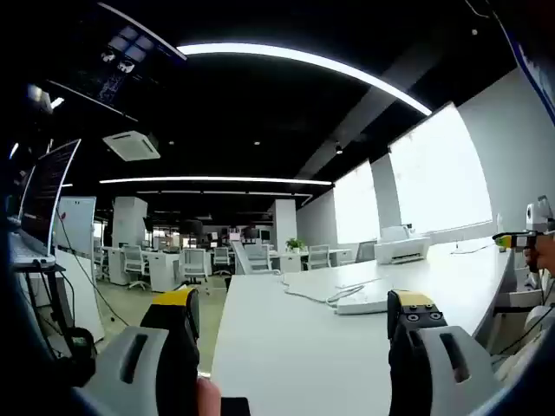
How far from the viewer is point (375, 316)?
34.4 centimetres

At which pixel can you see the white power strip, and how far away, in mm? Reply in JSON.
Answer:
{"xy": [364, 302], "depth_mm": 387}

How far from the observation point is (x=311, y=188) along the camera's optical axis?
19.579 feet

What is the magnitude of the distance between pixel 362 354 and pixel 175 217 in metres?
7.300

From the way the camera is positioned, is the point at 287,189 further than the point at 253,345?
Yes

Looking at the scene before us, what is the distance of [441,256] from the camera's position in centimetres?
87.2

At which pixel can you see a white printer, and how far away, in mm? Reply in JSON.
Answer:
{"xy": [401, 250], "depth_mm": 1097}

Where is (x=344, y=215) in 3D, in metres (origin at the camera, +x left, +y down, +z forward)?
(-1.483, 0.194, 4.778)

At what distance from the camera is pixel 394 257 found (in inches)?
44.01

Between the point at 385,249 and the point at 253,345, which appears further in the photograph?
the point at 385,249

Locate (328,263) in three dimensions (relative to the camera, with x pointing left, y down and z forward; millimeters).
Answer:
(-774, 1123, 3502)

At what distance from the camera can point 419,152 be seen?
243.6 cm

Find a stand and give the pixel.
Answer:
(27, 270)

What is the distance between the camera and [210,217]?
6.018 meters

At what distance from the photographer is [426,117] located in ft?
6.906

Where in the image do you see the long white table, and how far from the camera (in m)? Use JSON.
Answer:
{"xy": [286, 355], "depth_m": 0.231}

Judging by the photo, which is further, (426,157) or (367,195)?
(367,195)

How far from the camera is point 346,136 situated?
301.6cm

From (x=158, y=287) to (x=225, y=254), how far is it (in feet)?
8.835

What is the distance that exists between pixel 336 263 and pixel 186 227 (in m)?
3.426

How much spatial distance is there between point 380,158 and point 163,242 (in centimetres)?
625.2
